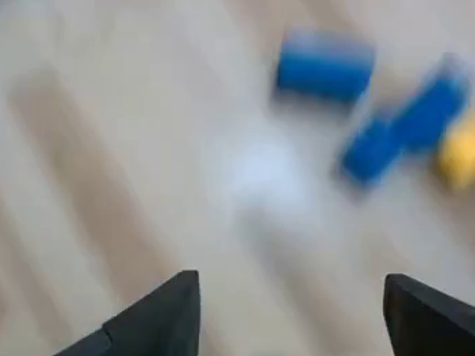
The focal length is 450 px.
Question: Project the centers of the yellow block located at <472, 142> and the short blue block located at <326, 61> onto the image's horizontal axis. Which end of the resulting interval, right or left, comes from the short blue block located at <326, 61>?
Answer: left

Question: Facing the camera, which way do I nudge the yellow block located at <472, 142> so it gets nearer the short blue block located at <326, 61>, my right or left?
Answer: right

